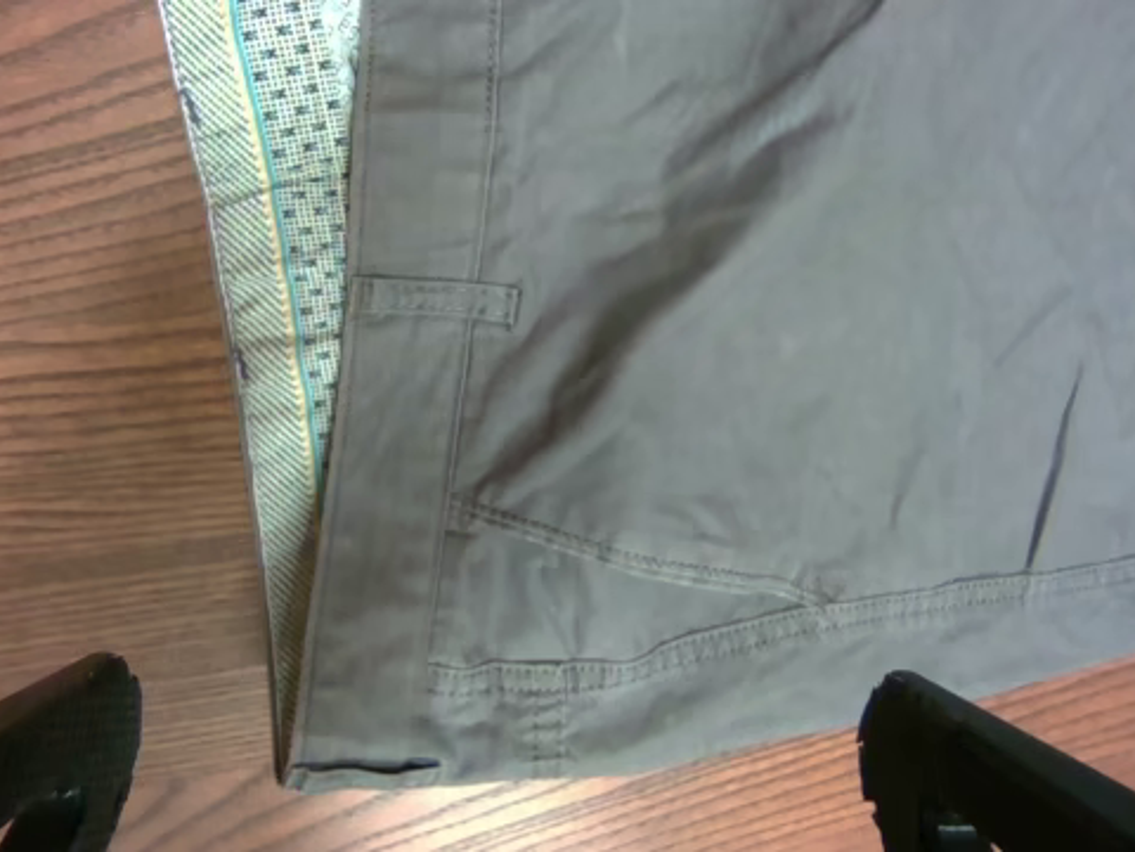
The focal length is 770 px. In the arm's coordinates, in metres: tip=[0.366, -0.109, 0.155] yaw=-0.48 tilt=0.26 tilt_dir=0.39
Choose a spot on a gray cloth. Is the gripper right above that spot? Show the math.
Gray cloth: pixel (800, 391)
Where the gripper would land: (421, 409)
Offset right in the picture ~ 0.130 m
Offset up in the picture ~ 0.003 m
Picture right, in the arm's axes = (cos(yaw), sin(yaw)) = (cos(-0.48), sin(-0.48)) = (0.887, -0.462)
Picture up, in the arm's axes = (-sin(yaw), cos(yaw)) = (0.462, 0.887)
Move = offset right * picture right + offset up * picture up = 0.130 * (0.887, -0.462) + 0.003 * (0.462, 0.887) = (0.117, -0.057) m
New position = tip + move = (0.366, -0.109) + (0.117, -0.057) = (0.483, -0.166) m
Distance to move = sqrt(0.117**2 + (-0.057)**2) = 0.130 m
Lined up (within 0.02 m)? 0.130 >= 0.02, so no
